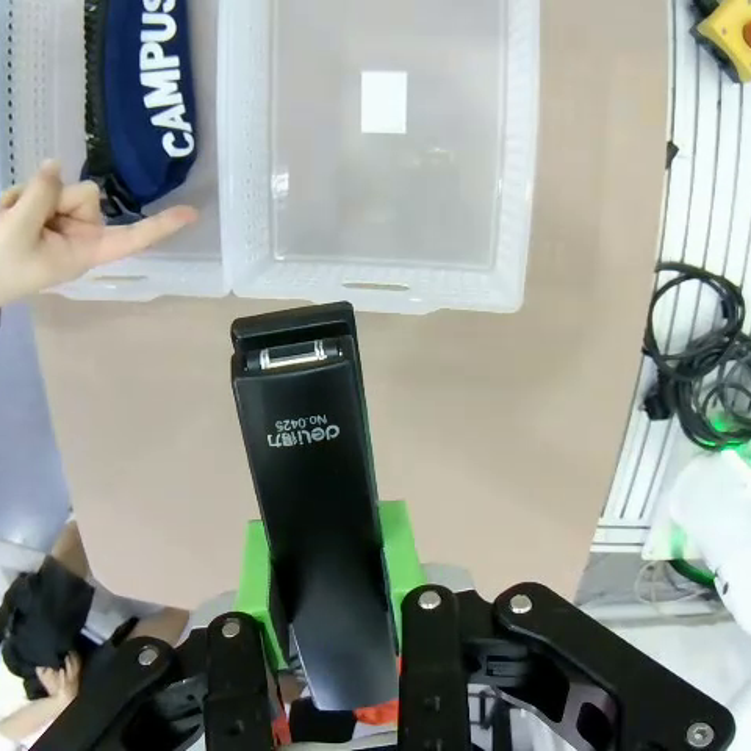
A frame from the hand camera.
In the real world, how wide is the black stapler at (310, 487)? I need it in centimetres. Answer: 2.8
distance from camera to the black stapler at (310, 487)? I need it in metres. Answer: 0.131
